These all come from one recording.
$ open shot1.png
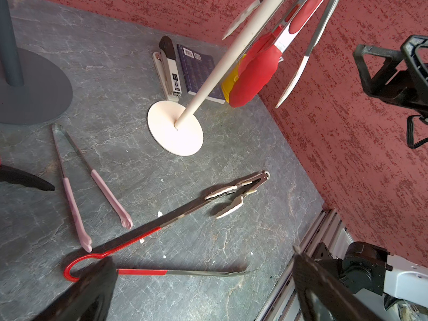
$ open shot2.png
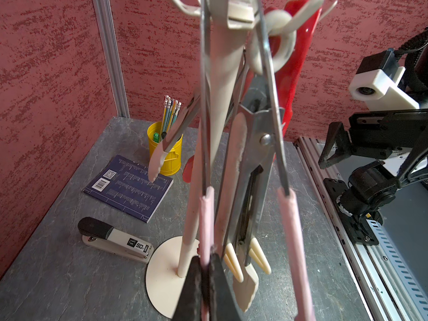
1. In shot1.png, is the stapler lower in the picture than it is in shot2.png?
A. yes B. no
B
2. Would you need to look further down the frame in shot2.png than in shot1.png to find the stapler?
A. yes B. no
A
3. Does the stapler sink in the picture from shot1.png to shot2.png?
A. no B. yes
B
